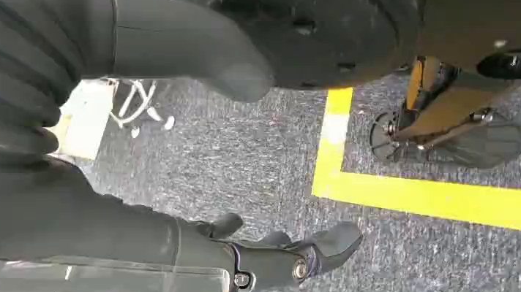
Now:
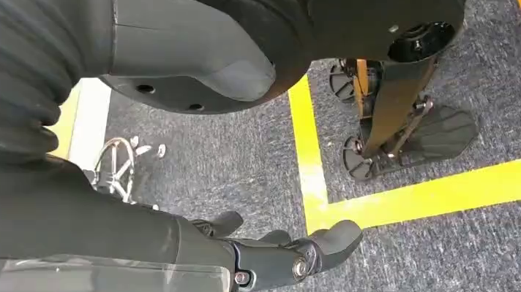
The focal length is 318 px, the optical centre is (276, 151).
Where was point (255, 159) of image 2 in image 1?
[281, 103]
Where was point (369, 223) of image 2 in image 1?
[374, 204]
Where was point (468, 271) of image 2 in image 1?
[453, 278]
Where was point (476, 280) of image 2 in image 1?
[457, 289]
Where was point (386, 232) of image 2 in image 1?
[388, 217]
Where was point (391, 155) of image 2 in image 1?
[420, 147]
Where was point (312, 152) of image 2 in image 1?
[340, 114]
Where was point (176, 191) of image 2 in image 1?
[194, 111]
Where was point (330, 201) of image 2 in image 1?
[343, 169]
